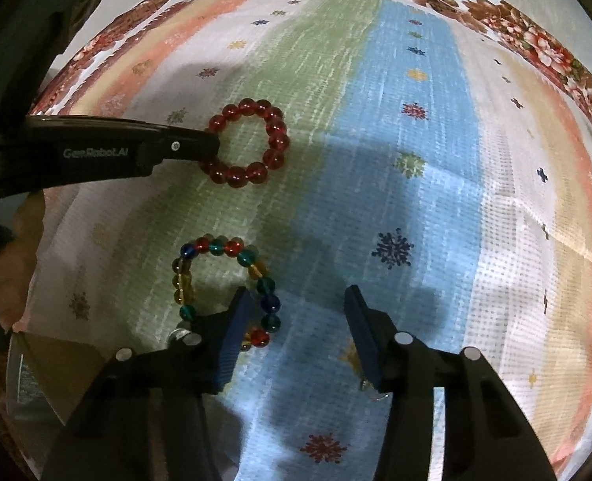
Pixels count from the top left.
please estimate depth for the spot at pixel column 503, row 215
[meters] Roughly 0.123 meters.
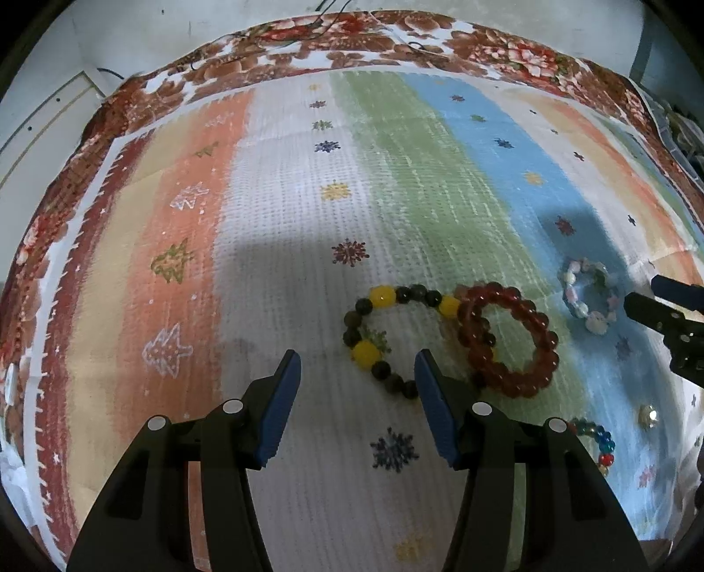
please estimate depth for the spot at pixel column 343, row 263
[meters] Roughly 0.164 meters.
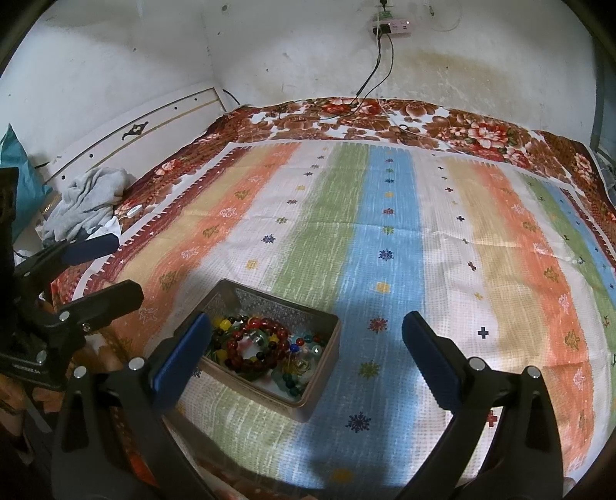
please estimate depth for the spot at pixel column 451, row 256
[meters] Roughly 0.318 meters.
